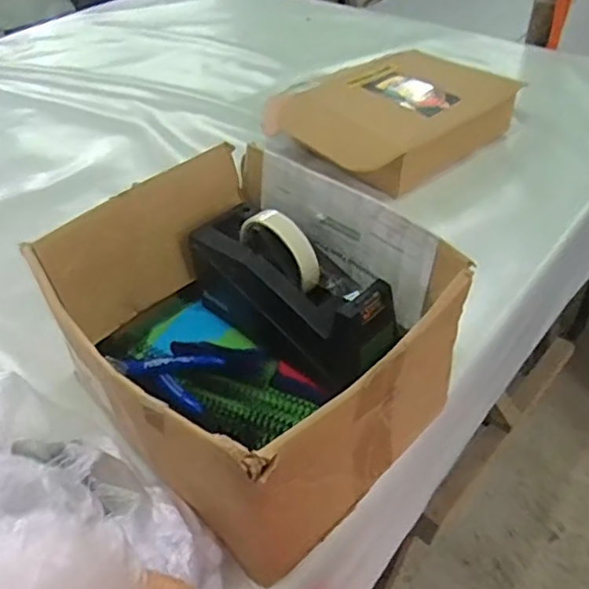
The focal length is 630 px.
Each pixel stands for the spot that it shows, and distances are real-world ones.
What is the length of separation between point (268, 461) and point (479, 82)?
2.313ft

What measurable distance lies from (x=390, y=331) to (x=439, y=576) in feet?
2.92

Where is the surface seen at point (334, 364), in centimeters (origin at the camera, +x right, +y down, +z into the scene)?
(3.3, 5.8, 52.8)

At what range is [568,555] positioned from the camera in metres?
1.24

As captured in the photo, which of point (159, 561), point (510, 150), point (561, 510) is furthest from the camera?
point (561, 510)

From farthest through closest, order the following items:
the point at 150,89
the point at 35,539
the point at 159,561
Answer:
1. the point at 150,89
2. the point at 159,561
3. the point at 35,539

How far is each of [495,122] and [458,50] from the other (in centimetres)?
36.7

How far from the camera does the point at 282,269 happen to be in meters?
0.54

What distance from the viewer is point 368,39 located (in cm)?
125.7

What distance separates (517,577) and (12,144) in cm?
117.6

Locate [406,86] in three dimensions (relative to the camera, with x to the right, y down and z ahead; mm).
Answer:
(155, -288, 873)

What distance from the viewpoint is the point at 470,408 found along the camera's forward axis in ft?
2.53

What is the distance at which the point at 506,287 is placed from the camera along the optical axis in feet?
2.38

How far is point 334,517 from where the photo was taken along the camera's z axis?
480 mm

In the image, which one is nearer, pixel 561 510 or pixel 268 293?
pixel 268 293

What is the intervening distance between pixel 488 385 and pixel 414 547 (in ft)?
2.11

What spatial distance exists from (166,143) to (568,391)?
112.4 cm

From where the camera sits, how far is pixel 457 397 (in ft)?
2.48

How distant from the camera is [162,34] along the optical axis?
1209 millimetres

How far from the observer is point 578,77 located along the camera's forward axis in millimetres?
1062

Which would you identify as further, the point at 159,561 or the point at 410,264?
the point at 410,264

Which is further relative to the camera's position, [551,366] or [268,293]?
[551,366]

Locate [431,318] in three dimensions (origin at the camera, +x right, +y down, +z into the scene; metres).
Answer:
(0.094, 0.016, 0.430)
